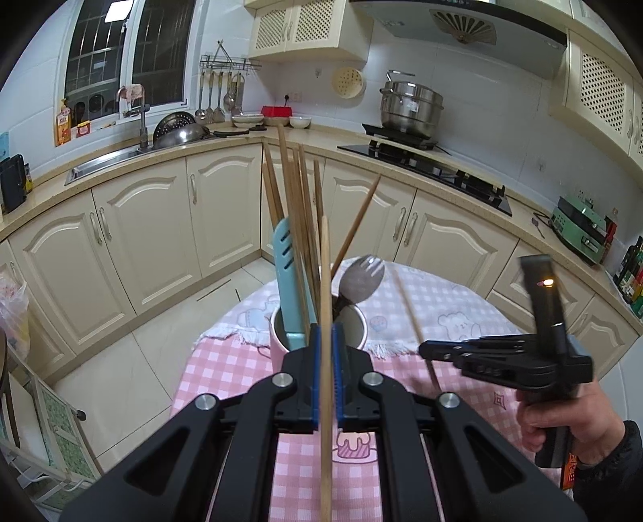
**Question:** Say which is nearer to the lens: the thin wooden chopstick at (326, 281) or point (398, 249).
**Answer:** the thin wooden chopstick at (326, 281)

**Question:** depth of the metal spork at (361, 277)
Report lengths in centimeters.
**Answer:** 21.3 cm

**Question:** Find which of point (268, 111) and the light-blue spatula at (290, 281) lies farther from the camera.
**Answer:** point (268, 111)

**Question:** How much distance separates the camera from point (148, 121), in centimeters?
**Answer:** 97.1 cm

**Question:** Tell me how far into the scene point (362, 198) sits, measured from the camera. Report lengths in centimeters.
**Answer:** 94.7 cm

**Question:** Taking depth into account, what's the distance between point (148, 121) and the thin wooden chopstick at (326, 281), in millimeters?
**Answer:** 1578 mm

